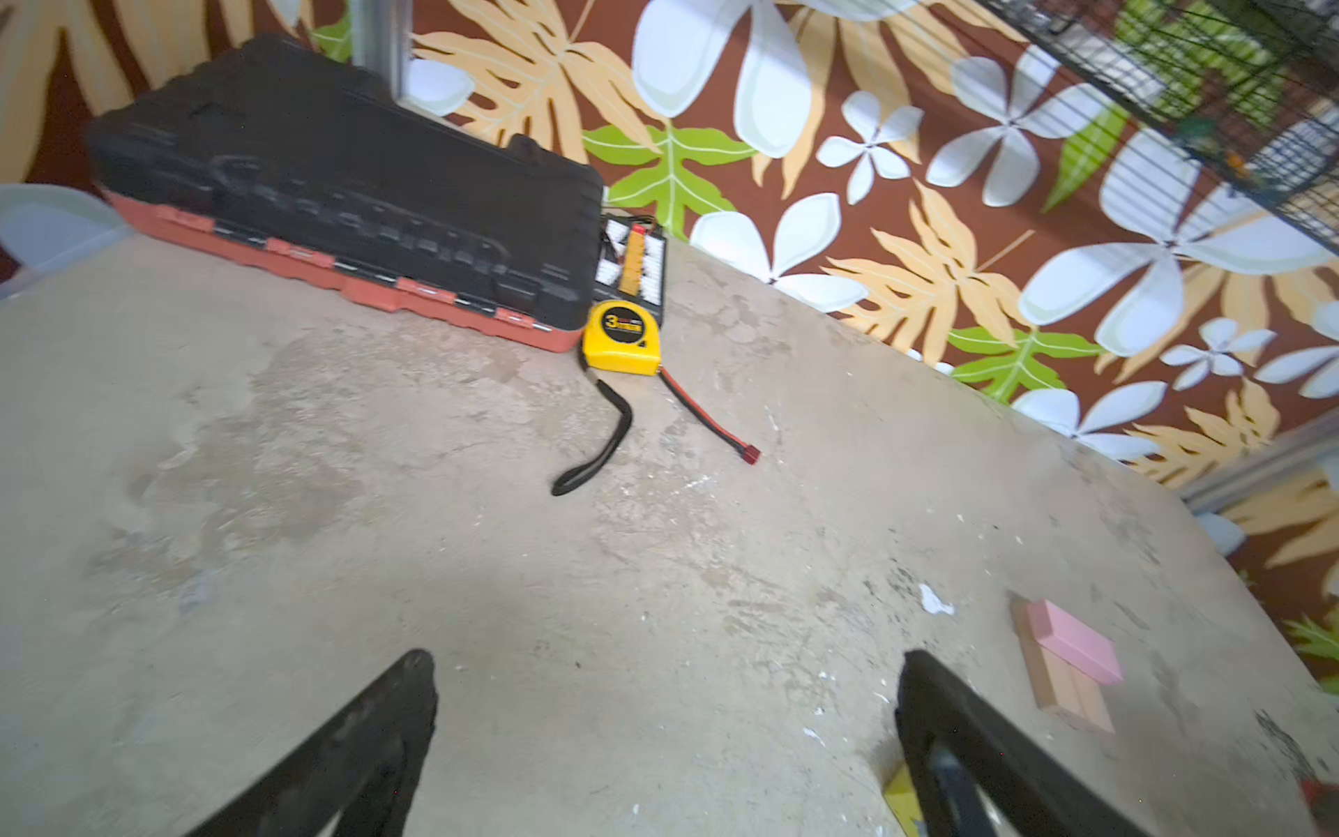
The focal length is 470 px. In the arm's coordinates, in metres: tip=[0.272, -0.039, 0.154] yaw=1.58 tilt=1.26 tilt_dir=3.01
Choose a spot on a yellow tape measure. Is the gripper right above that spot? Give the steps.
Yellow tape measure: at (621, 344)
Going straight down, the gripper lands at: (519, 793)
Gap right in the picture ≈ 0.019 m
Gap up in the picture ≈ 0.246 m
Picture right, in the arm's axes = (cos(yaw), sin(yaw)) = (cos(1.58), sin(1.58)) = (-0.009, 1.000)
Picture up, in the arm's axes = (-sin(yaw), cos(yaw)) = (-1.000, -0.009)
Move = gap right · picture right + gap up · picture up = 0.019 · (-0.009, 1.000) + 0.246 · (-1.000, -0.009) = (-0.246, 0.017) m
New position = tip + move = (0.272, -0.039) + (-0.246, 0.017) = (0.026, -0.022) m
Length of the move = √((-0.246)² + 0.017²) = 0.247 m
Lined up (within 0.02 m)? 0.247 ≥ 0.02, so no
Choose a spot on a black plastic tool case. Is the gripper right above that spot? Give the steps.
Black plastic tool case: at (272, 144)
Going straight down, the gripper lands at: (519, 793)
Gap right in the picture ≈ -0.211 m
Gap up in the picture ≈ 0.272 m
Picture right, in the arm's axes = (cos(yaw), sin(yaw)) = (cos(1.58), sin(1.58)) = (-0.009, 1.000)
Picture up, in the arm's axes = (-sin(yaw), cos(yaw)) = (-1.000, -0.009)
Move = gap right · picture right + gap up · picture up = -0.211 · (-0.009, 1.000) + 0.272 · (-1.000, -0.009) = (-0.270, -0.213) m
New position = tip + move = (0.272, -0.039) + (-0.270, -0.213) = (0.002, -0.252) m
Length of the move = √((-0.270)² + (-0.213)²) = 0.344 m
Lined up (within 0.02 m)? 0.344 ≥ 0.02, so no
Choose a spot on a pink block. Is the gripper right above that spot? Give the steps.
Pink block: at (1067, 637)
Going straight down, the gripper lands at: (519, 793)
Gap right in the picture ≈ 0.369 m
Gap up in the picture ≈ 0.093 m
Picture right, in the arm's axes = (cos(yaw), sin(yaw)) = (cos(1.58), sin(1.58)) = (-0.009, 1.000)
Picture up, in the arm's axes = (-sin(yaw), cos(yaw)) = (-1.000, -0.009)
Move = gap right · picture right + gap up · picture up = 0.369 · (-0.009, 1.000) + 0.093 · (-1.000, -0.009) = (-0.096, 0.368) m
New position = tip + move = (0.272, -0.039) + (-0.096, 0.368) = (0.176, 0.329) m
Length of the move = √((-0.096)² + 0.368²) = 0.380 m
Lined up (within 0.02 m)? 0.380 ≥ 0.02, so no
